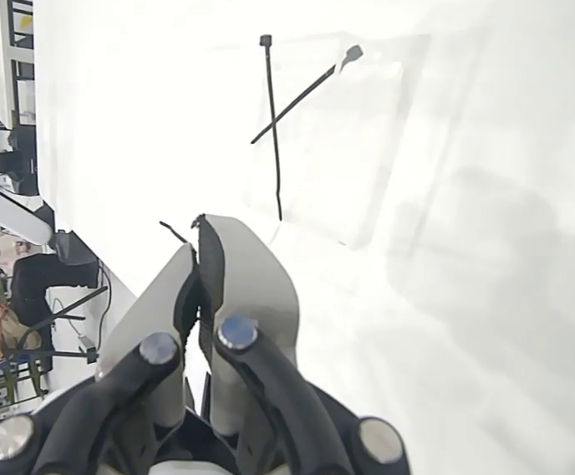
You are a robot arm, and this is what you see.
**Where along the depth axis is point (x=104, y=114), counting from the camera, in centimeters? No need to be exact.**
42 centimeters

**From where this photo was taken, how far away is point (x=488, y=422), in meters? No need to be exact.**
0.17 meters

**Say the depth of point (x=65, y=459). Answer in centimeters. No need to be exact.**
5 centimeters

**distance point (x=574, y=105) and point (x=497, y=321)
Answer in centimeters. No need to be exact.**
8 centimeters

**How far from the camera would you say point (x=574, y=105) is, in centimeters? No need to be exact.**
14 centimeters

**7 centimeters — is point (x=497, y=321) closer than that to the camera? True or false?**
false

